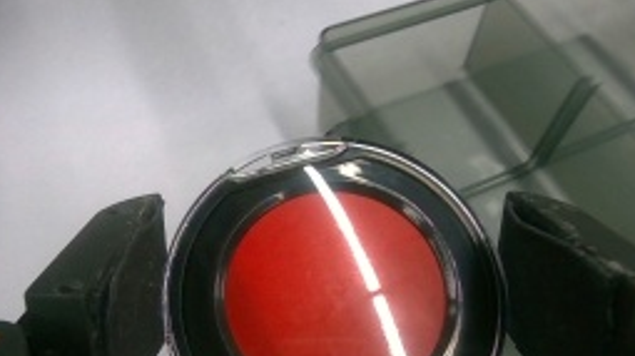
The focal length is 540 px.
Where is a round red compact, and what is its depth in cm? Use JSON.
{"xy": [334, 280], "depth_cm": 8.8}
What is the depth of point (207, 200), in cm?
9.2
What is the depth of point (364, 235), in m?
0.091
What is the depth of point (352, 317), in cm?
8.6
